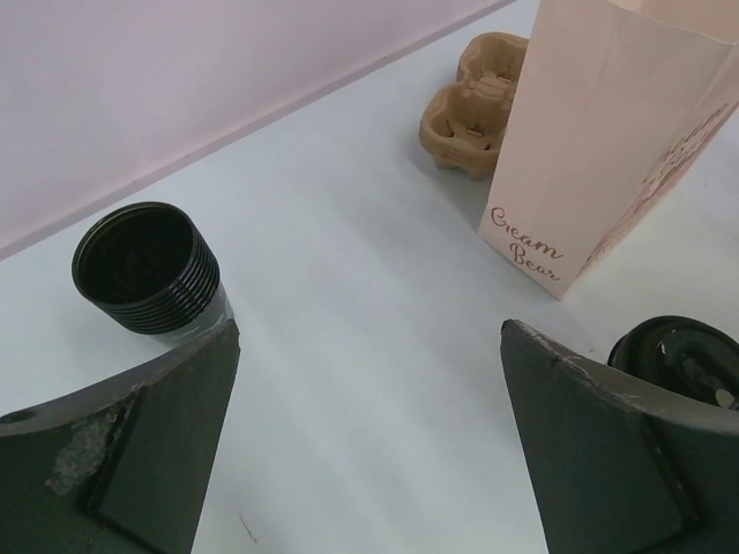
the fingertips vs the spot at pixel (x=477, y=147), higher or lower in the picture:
Lower.
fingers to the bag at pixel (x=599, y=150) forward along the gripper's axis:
181 millimeters.
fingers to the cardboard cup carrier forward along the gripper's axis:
404 millimeters.
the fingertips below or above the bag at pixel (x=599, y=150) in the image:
Below.
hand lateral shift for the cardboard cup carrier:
118 millimeters right.
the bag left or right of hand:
Right.
